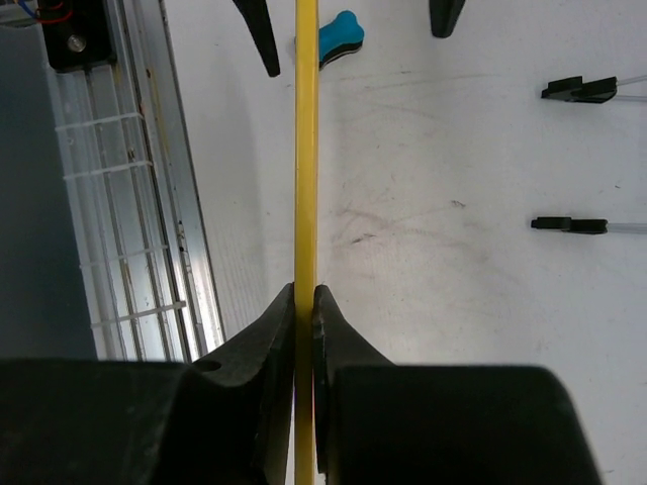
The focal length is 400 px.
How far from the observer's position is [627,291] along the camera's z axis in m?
0.43

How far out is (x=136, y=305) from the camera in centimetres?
42.5

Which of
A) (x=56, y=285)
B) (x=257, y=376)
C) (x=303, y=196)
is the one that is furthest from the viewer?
(x=56, y=285)

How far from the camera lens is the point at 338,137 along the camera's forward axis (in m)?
0.43

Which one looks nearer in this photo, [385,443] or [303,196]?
[385,443]

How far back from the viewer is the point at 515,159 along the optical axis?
1.426 ft

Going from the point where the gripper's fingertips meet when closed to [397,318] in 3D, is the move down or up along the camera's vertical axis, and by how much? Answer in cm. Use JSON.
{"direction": "down", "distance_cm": 5.9}

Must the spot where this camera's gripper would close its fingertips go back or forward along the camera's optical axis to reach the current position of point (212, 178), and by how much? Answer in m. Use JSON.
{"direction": "forward", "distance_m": 0.280}

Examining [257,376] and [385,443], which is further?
[257,376]

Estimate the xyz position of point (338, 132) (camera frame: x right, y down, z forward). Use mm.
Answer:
(16, -127, 434)

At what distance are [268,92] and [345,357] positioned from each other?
1.346ft

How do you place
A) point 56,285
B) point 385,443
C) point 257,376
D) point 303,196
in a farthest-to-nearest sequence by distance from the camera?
point 56,285
point 303,196
point 257,376
point 385,443

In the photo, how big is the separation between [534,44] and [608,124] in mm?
122

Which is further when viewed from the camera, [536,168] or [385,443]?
[536,168]

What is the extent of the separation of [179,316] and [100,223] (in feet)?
0.44

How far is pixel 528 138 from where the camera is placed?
43.6 centimetres

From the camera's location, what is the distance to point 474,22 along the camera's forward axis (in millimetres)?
443

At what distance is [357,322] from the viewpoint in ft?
1.39

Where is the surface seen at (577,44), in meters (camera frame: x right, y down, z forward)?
(0.287, -0.230, 0.442)

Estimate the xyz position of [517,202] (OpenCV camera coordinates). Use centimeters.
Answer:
(21.2, -5.0, 43.2)

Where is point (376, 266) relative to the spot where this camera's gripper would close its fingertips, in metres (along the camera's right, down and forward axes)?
(0.063, 0.003, 0.278)

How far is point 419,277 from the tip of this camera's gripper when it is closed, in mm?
299

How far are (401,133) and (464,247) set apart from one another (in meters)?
0.14

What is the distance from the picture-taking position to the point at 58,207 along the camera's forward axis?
0.43 m

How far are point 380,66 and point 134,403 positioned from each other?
467mm

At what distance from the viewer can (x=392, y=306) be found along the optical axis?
16.74 inches

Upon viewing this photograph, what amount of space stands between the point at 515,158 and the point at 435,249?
0.14m
